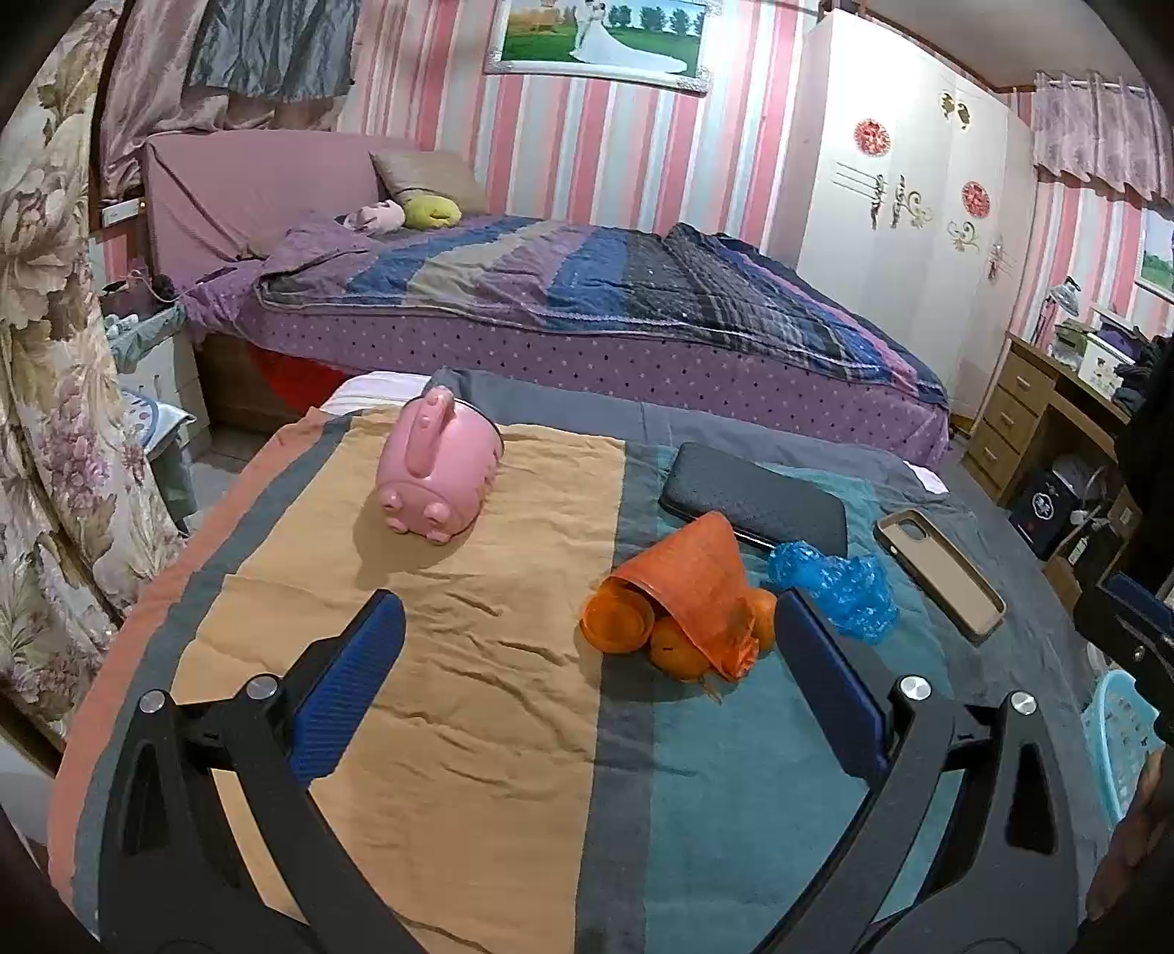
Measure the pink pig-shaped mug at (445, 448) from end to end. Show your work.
Real size ≈ 8.9 cm
Edges: (407, 533), (466, 403)
Size in the image = √((466 - 407)² + (533 - 403)²) = 143 px
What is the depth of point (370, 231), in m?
1.32
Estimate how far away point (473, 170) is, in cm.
228.3
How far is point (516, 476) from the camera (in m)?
0.34
